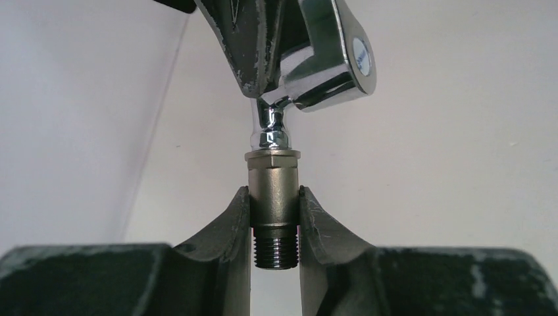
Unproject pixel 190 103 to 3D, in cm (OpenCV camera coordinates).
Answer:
(-18.7, -11.7, 58.8)

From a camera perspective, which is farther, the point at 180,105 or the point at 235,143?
the point at 180,105

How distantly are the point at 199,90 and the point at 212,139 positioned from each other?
0.12 metres

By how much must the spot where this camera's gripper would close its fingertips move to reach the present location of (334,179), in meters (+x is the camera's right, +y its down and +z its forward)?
(0.074, 0.010, 0.231)

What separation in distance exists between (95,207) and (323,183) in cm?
52.4

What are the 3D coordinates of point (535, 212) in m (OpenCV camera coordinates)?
(0.239, 0.050, 0.262)

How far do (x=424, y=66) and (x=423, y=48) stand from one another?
0.02 m

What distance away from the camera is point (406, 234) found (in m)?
0.32

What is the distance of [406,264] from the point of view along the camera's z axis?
33mm

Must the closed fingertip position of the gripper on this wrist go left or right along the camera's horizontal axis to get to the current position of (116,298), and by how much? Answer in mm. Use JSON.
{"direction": "left", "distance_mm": 16}

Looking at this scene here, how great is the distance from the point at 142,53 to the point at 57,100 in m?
0.19

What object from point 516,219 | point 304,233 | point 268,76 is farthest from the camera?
point 516,219

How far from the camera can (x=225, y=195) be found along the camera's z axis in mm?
489

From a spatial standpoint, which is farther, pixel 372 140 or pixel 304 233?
pixel 372 140

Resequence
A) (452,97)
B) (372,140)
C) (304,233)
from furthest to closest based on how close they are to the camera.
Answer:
(372,140)
(452,97)
(304,233)

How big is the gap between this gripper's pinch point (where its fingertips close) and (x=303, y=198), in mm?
28

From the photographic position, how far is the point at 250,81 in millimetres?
124

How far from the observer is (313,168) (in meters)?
0.40

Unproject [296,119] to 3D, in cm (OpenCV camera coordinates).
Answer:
(2.4, -6.0, 43.1)

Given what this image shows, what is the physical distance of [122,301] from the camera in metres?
0.03

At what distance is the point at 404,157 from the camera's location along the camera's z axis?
13.20 inches

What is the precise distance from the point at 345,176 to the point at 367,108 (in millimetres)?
94

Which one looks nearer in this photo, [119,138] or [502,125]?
[502,125]

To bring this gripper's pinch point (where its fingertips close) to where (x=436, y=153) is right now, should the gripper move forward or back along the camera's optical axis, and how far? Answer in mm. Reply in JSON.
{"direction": "forward", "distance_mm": 167}

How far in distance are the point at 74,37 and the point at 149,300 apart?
65.2 centimetres

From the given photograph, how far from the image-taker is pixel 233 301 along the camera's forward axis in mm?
73

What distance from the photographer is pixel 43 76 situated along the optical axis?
0.50 m
